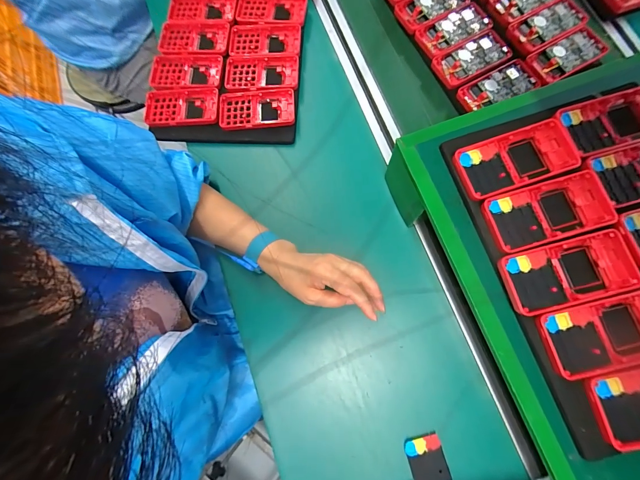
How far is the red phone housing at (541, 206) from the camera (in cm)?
31.3
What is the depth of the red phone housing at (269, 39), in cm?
51.2
